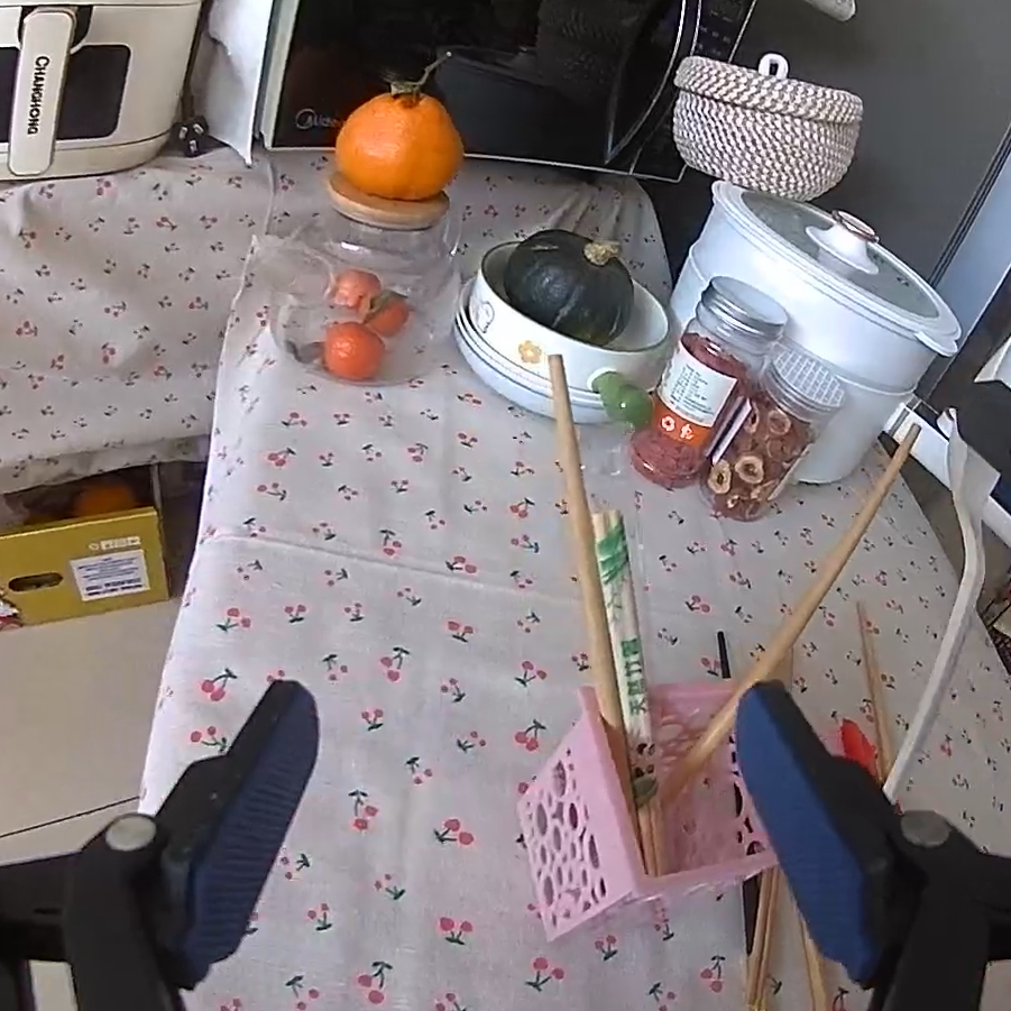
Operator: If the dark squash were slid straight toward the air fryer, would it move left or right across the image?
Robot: left
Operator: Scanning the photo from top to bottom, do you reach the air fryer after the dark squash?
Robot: no
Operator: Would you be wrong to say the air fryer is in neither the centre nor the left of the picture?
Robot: yes
